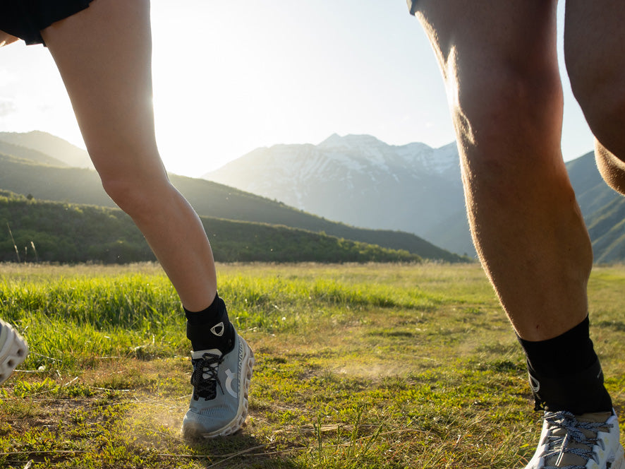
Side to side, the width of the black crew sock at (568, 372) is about 3.5 in.
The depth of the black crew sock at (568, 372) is 25.4 in.
